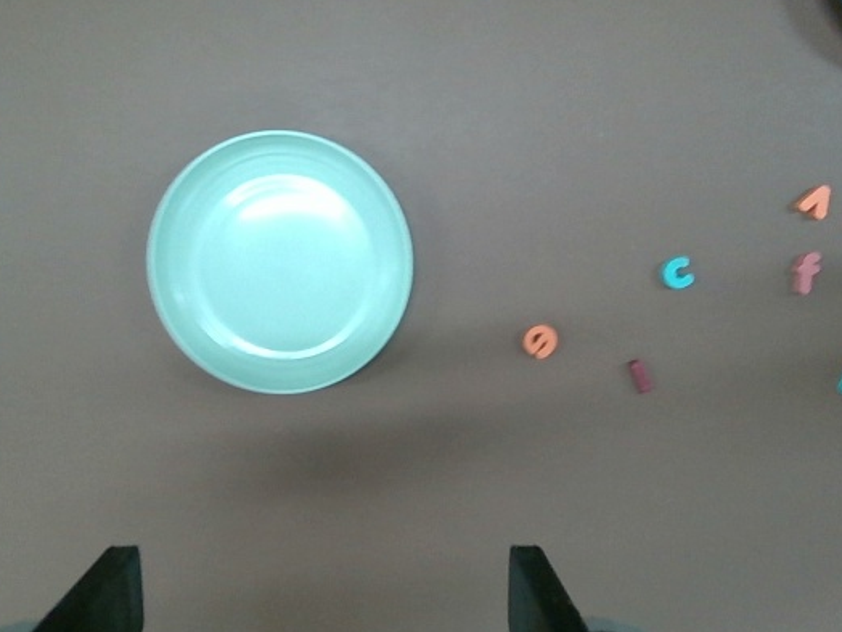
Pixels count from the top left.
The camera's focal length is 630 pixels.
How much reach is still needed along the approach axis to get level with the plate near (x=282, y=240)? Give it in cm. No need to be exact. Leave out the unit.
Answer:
33
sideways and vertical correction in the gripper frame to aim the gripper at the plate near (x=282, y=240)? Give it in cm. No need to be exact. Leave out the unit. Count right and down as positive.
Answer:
(-6, -10)
